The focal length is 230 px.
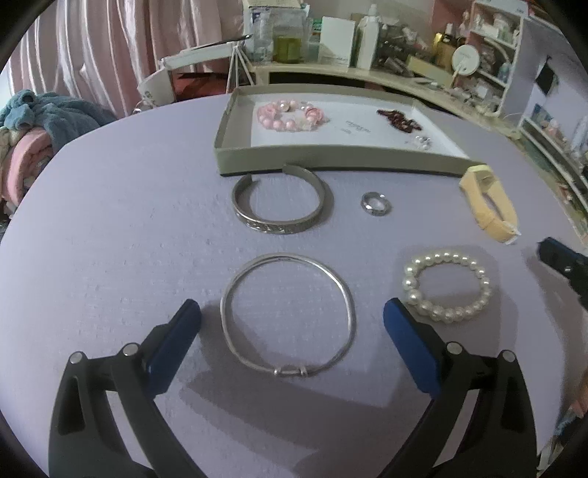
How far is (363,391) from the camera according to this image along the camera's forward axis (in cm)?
9.3

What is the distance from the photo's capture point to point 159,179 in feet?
0.600

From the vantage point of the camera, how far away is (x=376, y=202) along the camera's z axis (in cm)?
17.0

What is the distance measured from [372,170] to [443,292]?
126mm

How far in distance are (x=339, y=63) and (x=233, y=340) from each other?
83.7 centimetres

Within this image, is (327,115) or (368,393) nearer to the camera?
(368,393)

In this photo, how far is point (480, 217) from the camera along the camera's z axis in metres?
0.158

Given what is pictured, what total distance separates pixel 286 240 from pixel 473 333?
5.79 inches

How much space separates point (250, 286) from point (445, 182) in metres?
0.221

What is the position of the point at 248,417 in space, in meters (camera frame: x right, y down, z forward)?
(-0.022, 0.086, 0.084)

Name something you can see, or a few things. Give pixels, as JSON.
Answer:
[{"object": "thin silver bangle", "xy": [289, 316]}]

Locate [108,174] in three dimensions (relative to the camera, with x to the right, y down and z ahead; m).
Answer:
(-0.219, -0.078, 0.194)

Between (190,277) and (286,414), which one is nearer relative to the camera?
(286,414)

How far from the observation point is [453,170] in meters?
0.195

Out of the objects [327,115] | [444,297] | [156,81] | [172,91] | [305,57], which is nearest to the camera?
[444,297]

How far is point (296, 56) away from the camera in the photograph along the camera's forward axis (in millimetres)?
538

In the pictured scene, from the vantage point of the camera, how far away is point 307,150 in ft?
0.556

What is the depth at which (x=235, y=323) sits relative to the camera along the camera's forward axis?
11.3cm
